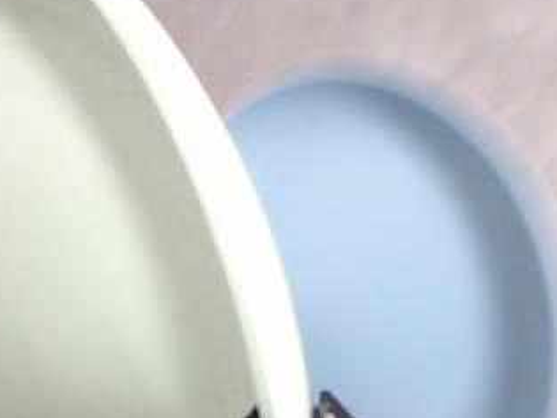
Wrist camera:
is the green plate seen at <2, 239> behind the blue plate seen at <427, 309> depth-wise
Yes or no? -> No.
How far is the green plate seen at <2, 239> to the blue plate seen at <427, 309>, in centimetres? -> 17.9
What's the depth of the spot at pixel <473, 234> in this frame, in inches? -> 11.5
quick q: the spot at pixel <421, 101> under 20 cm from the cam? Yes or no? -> No.
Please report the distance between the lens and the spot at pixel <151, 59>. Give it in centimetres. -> 10.5
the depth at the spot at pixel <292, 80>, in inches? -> 12.9
